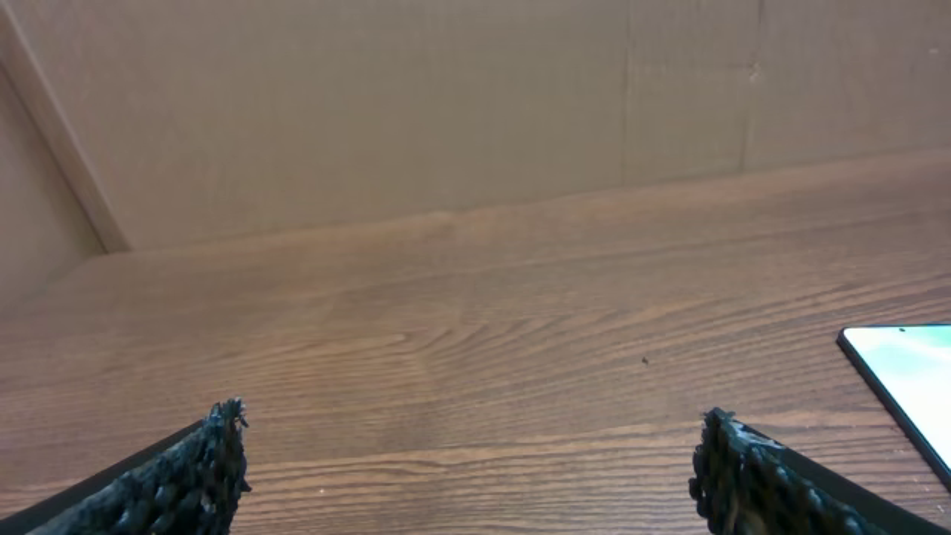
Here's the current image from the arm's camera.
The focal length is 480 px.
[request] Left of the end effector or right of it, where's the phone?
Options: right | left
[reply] right
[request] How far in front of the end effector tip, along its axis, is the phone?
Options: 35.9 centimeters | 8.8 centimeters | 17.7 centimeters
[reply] 17.7 centimeters
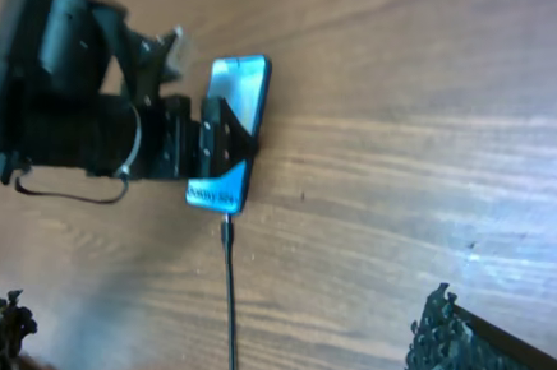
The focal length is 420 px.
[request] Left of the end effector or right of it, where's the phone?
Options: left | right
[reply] right
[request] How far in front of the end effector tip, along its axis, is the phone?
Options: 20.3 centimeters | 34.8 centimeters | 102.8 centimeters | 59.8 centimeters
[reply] 34.8 centimeters
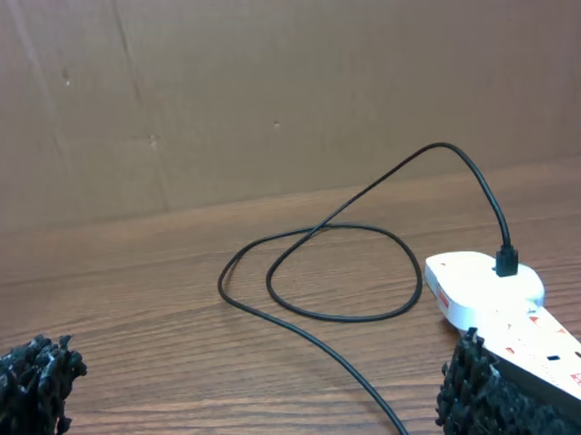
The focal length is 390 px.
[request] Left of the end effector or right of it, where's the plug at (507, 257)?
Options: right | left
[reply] right
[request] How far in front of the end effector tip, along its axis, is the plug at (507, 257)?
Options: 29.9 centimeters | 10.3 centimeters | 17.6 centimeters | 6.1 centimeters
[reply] 17.6 centimeters
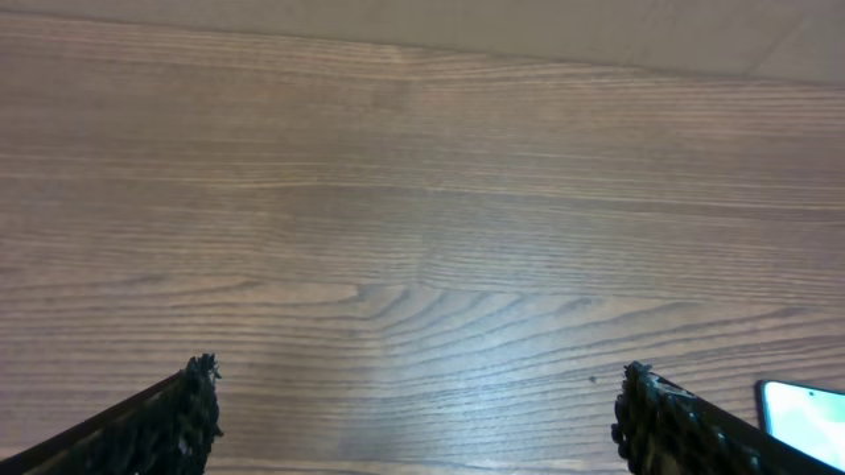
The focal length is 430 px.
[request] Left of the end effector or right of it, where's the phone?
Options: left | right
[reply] right
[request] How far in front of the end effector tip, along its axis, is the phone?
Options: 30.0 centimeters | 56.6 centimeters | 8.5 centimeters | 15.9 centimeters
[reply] 15.9 centimeters
